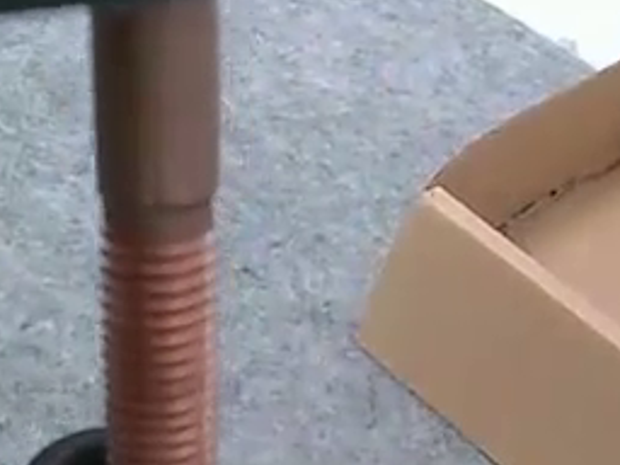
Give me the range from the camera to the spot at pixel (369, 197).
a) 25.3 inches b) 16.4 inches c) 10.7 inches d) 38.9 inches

b

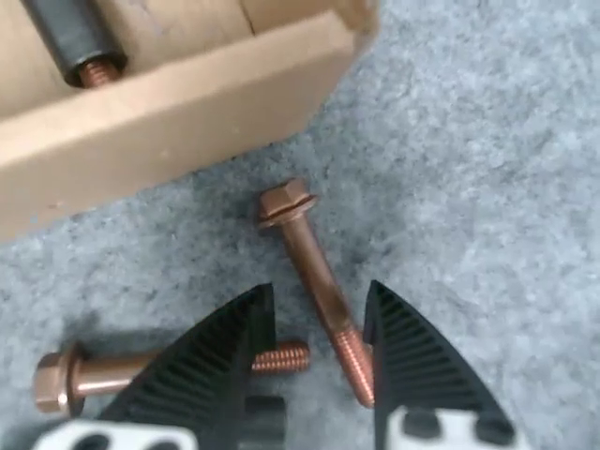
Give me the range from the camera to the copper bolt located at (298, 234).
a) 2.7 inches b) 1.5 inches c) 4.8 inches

c

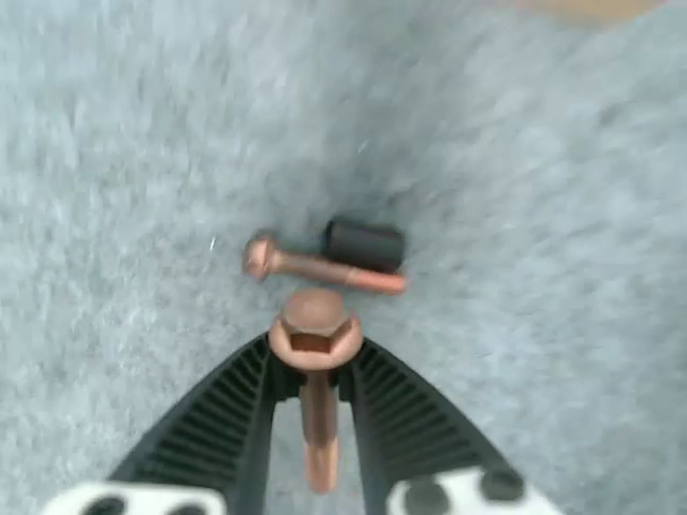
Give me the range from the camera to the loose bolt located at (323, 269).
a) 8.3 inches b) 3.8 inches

a

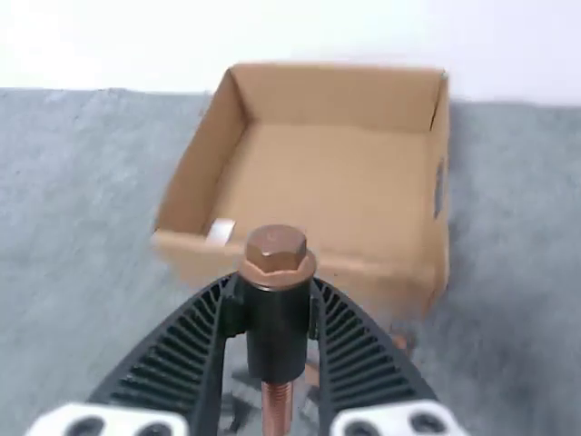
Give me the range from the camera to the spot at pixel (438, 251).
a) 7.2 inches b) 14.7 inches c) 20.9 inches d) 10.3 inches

d

